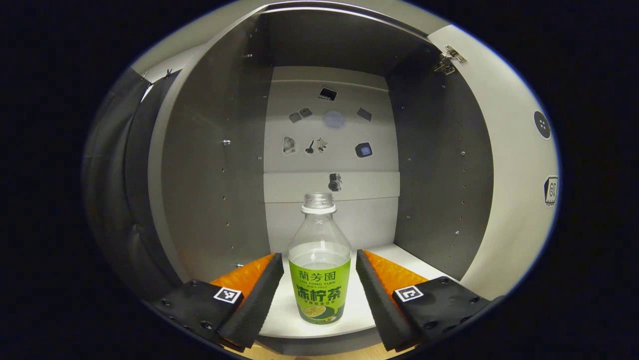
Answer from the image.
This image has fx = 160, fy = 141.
Estimate the distance from the camera to the spot at pixel 339,295. Answer in a sentence.
The spot at pixel 339,295 is at a depth of 11.4 centimetres.
The spot at pixel 248,135 and the spot at pixel 417,140: distance? Answer in a sentence.
Going straight from the spot at pixel 248,135 to the spot at pixel 417,140 covers 35.6 centimetres.
Depth to the spot at pixel 259,277, please. Answer in a sentence.
The spot at pixel 259,277 lies at roughly 9.5 centimetres from the camera.
camera-to-spot at pixel 417,140 minus camera-to-spot at pixel 248,135? Answer in a sentence.
Compared with the spot at pixel 248,135, the spot at pixel 417,140 is farther from the lens by 6.6 centimetres.
Please tell me whether the spot at pixel 273,101 or the spot at pixel 335,299 is farther from the camera. Answer in a sentence.
Of the pair the spot at pixel 273,101 and the spot at pixel 335,299, the one farther out is the spot at pixel 273,101.
